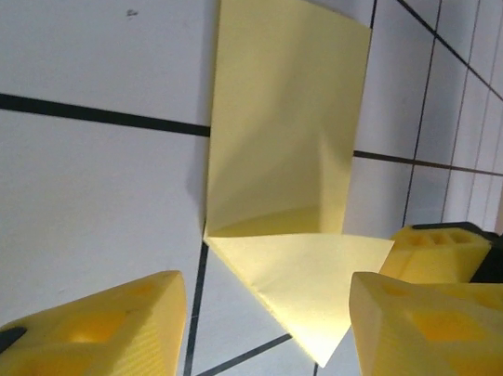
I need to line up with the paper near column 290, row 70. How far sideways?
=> Right: 0.011 m
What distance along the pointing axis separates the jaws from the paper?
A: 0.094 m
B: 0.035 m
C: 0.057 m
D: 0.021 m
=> A
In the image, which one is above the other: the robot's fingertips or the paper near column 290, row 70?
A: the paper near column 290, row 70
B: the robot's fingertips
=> A
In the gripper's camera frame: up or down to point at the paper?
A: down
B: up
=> B
